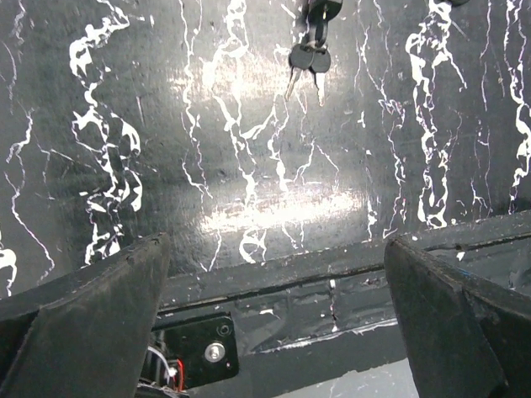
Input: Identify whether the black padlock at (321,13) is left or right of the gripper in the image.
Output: right
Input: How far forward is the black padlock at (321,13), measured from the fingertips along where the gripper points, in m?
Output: approx. 0.252 metres
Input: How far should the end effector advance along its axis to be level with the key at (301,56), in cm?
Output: approx. 24.3 centimetres
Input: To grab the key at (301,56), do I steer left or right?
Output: right
